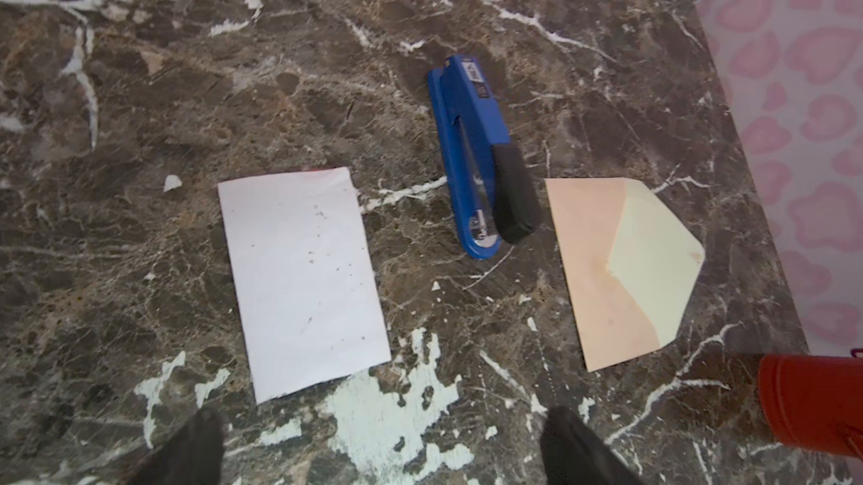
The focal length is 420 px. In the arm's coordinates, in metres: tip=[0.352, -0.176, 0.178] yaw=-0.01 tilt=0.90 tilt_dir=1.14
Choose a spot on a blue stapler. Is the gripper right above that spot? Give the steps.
Blue stapler: pixel (494, 201)
Where the gripper would land: (239, 381)
Gap right in the image ≈ 0.159 m
Gap up in the image ≈ 0.108 m
Image right, in the arm's axes = (cos(yaw), sin(yaw)) = (cos(-0.01), sin(-0.01)) = (1.000, -0.010)
Image up, in the arm's axes = (-sin(yaw), cos(yaw)) = (0.010, 1.000)
Move = gap right · image right + gap up · image up = 0.159 · (1.000, -0.010) + 0.108 · (0.010, 1.000) = (0.160, 0.106) m
New position = tip + move = (0.352, -0.176) + (0.160, 0.106) = (0.512, -0.070) m
Distance to move = √(0.160² + 0.106²) = 0.192 m
Lined up (within 0.02 m)? 0.192 ≥ 0.02, so no
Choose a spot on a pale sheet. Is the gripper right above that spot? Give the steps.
Pale sheet: pixel (312, 318)
Where the gripper would land: (239, 381)
Gap right in the image ≈ 0.039 m
Gap up in the image ≈ 0.032 m
Image right, in the arm's axes = (cos(yaw), sin(yaw)) = (cos(-0.01), sin(-0.01)) = (1.000, -0.010)
Image up, in the arm's axes = (-sin(yaw), cos(yaw)) = (0.010, 1.000)
Move = gap right · image right + gap up · image up = 0.039 · (1.000, -0.010) + 0.032 · (0.010, 1.000) = (0.039, 0.032) m
New position = tip + move = (0.352, -0.176) + (0.039, 0.032) = (0.391, -0.144) m
Distance to move = √(0.039² + 0.032²) = 0.050 m
Lined up (within 0.02 m)? 0.050 ≥ 0.02, so no
